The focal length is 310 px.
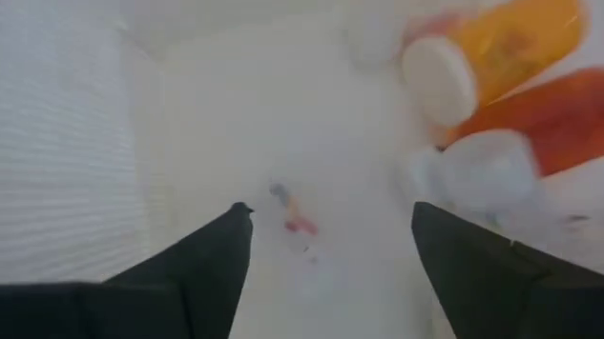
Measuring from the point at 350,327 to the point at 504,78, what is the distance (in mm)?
154

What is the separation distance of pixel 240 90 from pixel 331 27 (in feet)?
0.217

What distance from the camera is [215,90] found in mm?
186

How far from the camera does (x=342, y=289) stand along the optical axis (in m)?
0.171

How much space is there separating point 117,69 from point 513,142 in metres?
0.221

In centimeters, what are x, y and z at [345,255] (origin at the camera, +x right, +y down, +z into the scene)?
(2.5, 4.8, 17.3)

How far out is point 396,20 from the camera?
182 mm

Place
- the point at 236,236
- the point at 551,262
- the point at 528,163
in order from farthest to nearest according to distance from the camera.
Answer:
1. the point at 528,163
2. the point at 236,236
3. the point at 551,262

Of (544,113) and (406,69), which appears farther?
(406,69)

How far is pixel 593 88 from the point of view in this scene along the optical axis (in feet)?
0.462

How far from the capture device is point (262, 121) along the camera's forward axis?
0.599 feet

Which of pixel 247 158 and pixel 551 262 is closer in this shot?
pixel 551 262

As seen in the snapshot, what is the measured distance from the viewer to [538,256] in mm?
69

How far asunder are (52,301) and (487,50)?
18.5 centimetres

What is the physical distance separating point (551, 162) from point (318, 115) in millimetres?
118

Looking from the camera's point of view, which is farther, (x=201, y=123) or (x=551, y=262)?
(x=201, y=123)

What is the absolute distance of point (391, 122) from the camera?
6.97 inches

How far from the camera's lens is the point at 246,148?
7.17 inches

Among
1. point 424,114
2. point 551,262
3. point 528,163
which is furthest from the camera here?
point 424,114

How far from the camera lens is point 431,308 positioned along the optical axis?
0.544 ft

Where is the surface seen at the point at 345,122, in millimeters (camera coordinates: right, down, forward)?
(25, -27, 179)

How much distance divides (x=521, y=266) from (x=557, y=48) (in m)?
0.146

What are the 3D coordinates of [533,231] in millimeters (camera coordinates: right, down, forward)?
(113, 31, 149)
